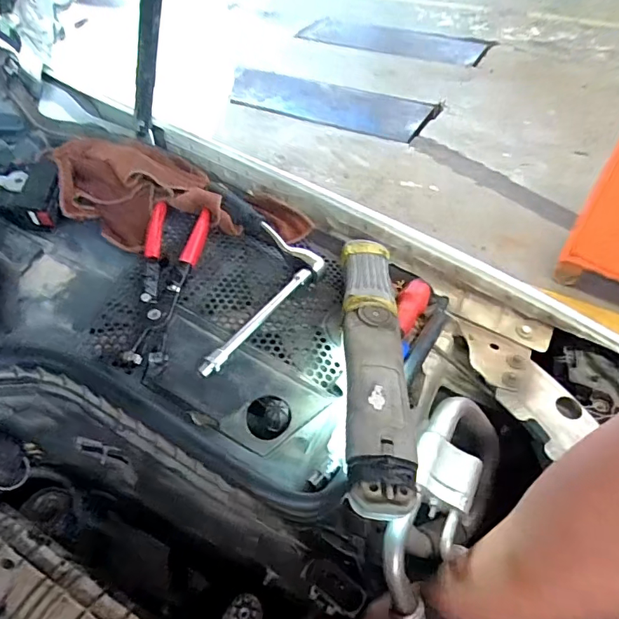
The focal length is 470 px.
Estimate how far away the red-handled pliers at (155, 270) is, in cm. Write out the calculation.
Edge pixels: (165, 214), (121, 356)
True size across the line of sight ≈ 15.4 cm
Apparent size = √((165 − 121)² + (356 − 214)²) = 149 px
Depth = focal length × true size ÷ apparent size = 470 × 15.4 ÷ 149 = 48.6 cm
